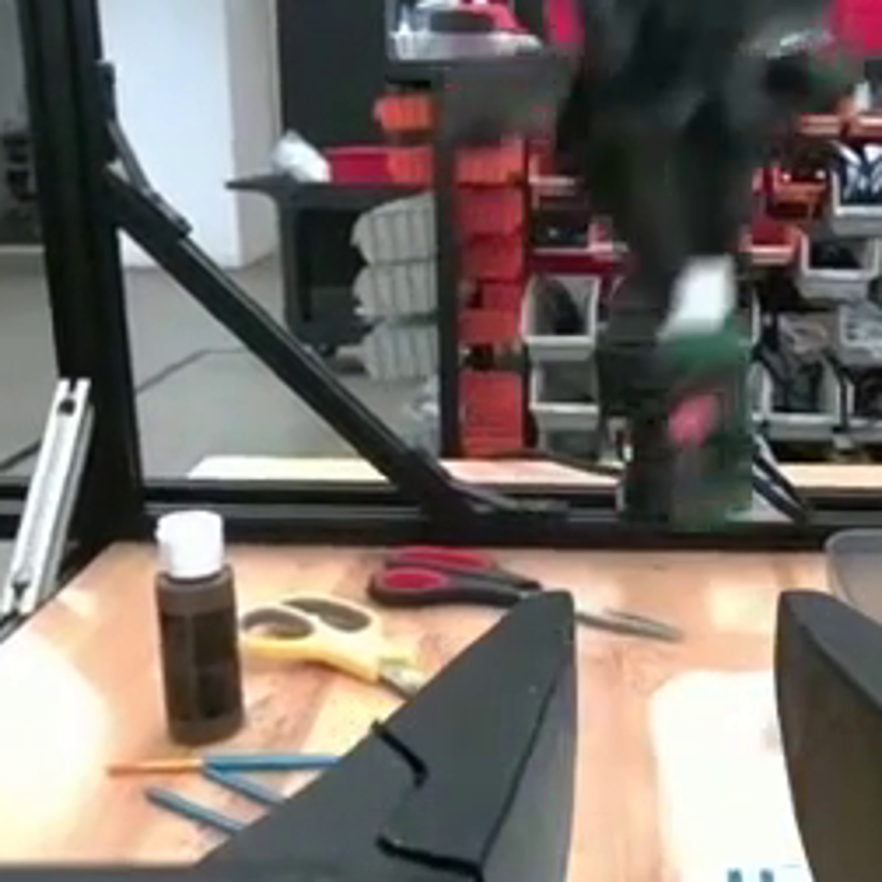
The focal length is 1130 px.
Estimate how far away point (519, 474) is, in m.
0.800
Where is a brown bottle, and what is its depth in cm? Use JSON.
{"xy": [194, 593], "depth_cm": 48.0}
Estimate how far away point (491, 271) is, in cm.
259.3
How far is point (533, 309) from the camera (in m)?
2.581
